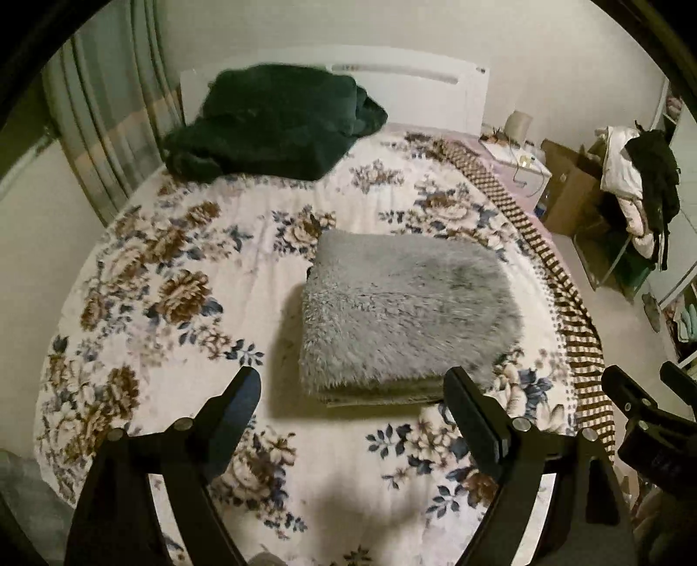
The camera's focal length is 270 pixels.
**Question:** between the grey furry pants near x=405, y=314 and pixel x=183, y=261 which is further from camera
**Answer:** pixel x=183, y=261

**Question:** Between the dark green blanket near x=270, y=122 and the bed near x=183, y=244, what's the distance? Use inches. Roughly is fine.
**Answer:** 24

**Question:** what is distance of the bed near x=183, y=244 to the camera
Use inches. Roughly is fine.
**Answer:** 25

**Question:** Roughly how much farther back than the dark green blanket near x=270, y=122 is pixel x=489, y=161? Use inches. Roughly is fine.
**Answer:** 11

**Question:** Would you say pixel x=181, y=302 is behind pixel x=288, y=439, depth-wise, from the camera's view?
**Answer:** Yes

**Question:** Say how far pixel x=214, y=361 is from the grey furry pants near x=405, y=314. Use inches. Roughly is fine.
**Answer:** 15

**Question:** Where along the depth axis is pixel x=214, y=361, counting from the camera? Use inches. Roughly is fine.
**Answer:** 18

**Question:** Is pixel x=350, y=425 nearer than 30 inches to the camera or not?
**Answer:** Yes

